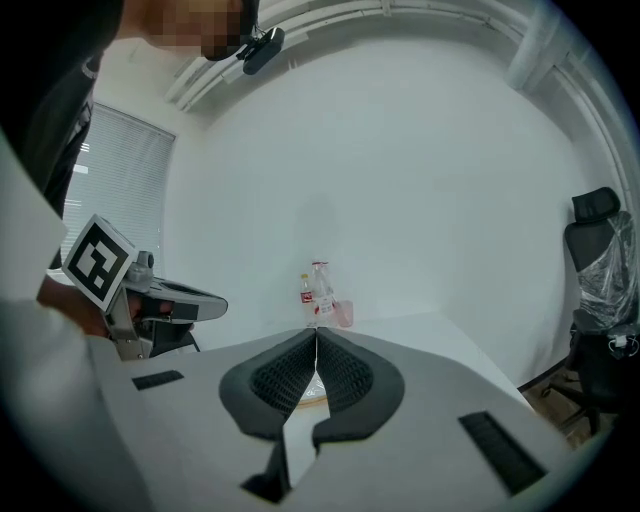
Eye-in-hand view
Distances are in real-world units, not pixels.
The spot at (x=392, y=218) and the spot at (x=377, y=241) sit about eleven centimetres from each other.
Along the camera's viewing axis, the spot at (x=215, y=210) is ninety-two centimetres out.
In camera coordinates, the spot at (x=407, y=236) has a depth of fifty-six centimetres.
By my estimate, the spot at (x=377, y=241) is sixty centimetres from the camera.
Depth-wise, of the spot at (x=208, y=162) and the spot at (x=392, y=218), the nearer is the spot at (x=392, y=218).
